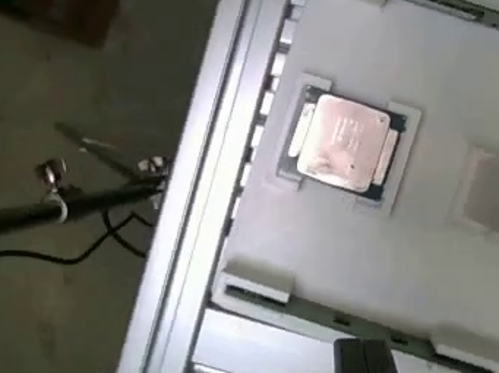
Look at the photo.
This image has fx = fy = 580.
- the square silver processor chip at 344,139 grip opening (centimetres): 4.9
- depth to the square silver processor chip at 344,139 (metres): 0.284
